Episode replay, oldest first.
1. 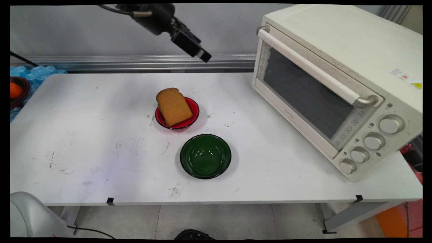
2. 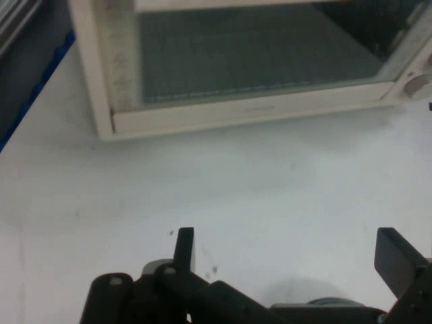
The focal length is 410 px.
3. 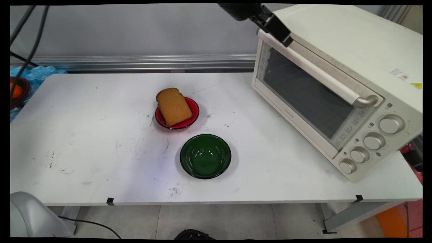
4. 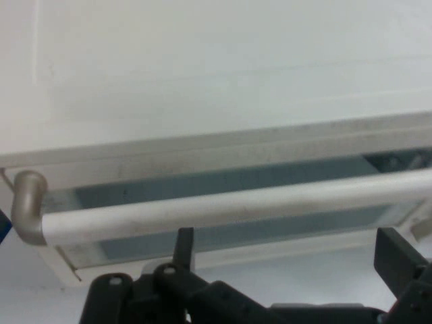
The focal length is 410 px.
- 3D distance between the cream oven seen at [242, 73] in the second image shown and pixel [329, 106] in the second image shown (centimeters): 15.4
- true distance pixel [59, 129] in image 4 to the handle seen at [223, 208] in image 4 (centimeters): 12.7
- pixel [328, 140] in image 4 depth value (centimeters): 32.1
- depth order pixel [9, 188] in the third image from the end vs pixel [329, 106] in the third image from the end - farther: pixel [329, 106] in the third image from the end
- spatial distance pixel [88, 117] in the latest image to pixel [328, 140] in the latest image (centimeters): 18.2
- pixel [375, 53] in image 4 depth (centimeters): 34.7
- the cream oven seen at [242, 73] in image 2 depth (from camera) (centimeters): 53.3
